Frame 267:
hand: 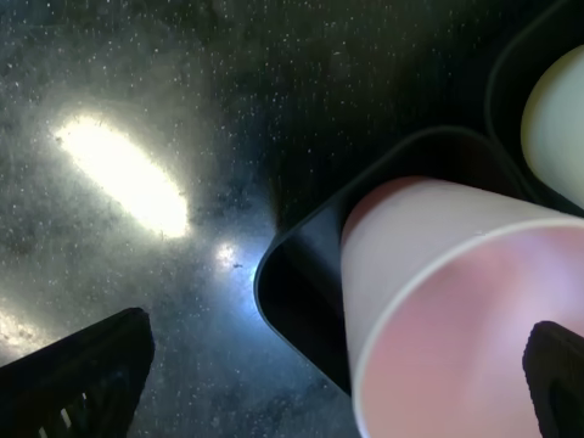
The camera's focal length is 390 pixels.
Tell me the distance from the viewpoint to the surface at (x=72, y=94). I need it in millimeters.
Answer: 155
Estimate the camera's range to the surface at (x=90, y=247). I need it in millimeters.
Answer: 170
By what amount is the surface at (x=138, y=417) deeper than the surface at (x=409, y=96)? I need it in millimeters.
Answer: 33
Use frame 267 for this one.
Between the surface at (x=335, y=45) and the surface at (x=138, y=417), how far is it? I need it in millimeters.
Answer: 194
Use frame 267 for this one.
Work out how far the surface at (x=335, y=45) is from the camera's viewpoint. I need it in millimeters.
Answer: 155
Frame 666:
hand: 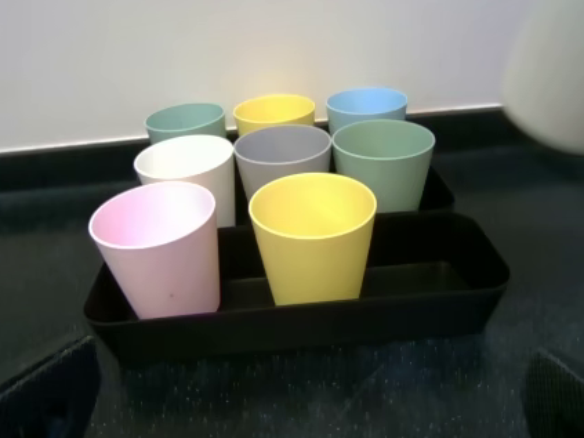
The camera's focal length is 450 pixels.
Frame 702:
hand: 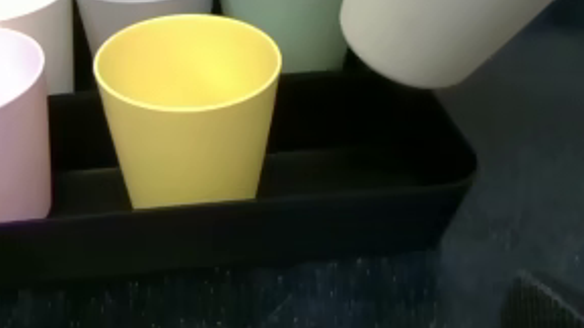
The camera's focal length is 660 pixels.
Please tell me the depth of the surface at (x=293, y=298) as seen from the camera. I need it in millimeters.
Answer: 309
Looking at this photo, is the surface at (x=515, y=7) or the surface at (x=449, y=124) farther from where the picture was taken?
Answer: surface at (x=449, y=124)
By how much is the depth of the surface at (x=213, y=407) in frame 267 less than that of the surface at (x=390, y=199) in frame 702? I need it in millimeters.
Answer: 104
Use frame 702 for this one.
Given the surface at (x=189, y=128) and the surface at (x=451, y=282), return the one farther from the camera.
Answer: surface at (x=451, y=282)
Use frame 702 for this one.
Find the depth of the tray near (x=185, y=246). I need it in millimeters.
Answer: 297
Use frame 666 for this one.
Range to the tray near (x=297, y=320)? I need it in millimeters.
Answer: 287
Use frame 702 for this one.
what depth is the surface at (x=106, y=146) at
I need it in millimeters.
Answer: 356
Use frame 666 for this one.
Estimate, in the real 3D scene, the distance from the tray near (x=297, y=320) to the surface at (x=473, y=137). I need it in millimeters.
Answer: 406
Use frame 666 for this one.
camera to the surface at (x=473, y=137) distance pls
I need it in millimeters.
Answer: 576
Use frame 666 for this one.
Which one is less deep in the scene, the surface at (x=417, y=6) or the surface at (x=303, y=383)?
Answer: surface at (x=303, y=383)
